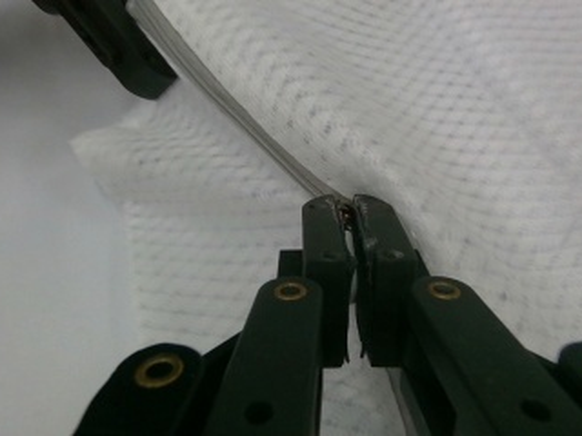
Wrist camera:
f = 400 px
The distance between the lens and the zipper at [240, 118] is 13.5 cm.
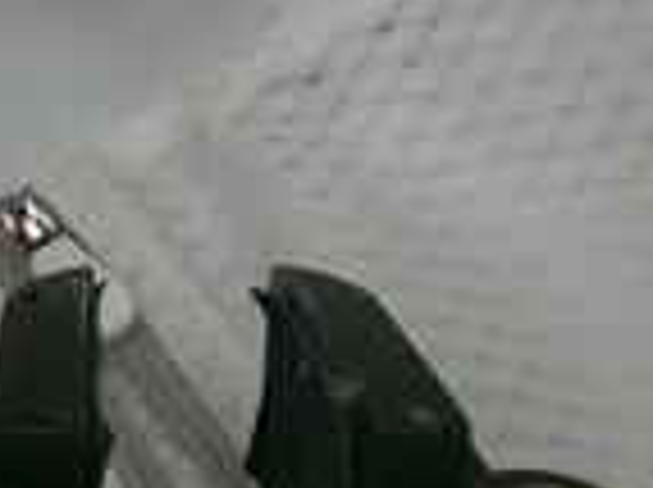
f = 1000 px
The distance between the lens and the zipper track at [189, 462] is 13.9 cm.
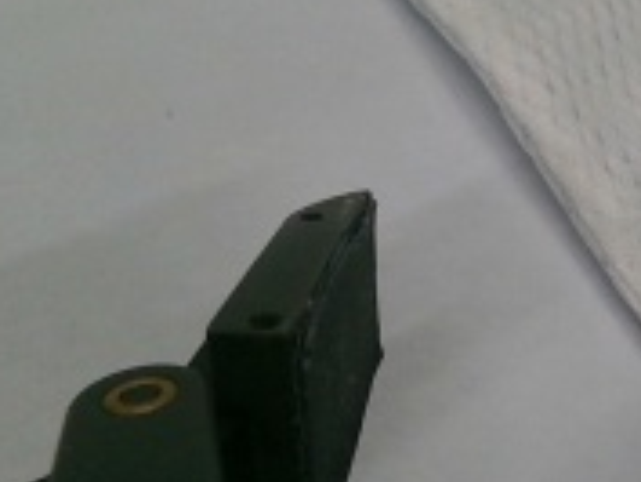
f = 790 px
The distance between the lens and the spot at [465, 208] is 15.5 cm.
